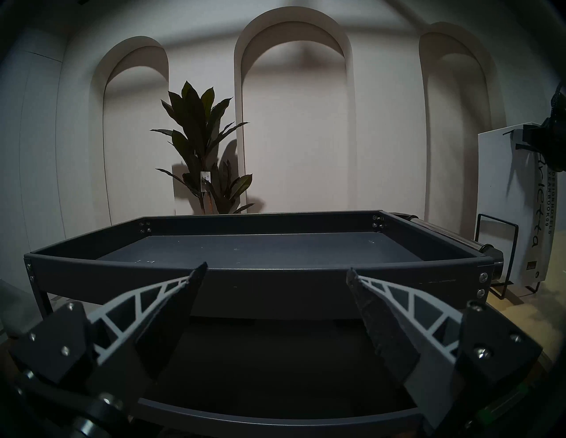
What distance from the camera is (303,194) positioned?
164.6 cm

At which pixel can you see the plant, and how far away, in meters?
[197,126], 1.155 meters

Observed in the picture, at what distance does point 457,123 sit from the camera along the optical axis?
4.766 feet

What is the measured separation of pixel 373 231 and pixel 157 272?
0.496 m

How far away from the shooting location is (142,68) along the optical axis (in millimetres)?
1550

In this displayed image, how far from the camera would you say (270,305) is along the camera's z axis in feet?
0.726

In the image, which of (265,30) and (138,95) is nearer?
(265,30)

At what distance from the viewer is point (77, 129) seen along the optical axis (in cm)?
149.1

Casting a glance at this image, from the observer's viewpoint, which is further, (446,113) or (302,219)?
(446,113)

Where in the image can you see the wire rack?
(516, 246)

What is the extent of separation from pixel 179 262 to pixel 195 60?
5.136 feet

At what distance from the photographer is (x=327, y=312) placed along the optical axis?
218mm

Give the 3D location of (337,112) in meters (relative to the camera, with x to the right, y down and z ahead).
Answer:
(0.443, -0.774, 1.522)

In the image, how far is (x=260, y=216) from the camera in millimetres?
561

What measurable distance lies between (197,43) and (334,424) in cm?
197.2

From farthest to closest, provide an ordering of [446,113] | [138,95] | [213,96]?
1. [138,95]
2. [446,113]
3. [213,96]

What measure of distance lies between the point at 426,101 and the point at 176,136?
1793 mm

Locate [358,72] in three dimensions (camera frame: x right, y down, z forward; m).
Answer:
(0.535, -0.958, 1.299)

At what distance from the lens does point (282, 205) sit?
5.498 ft
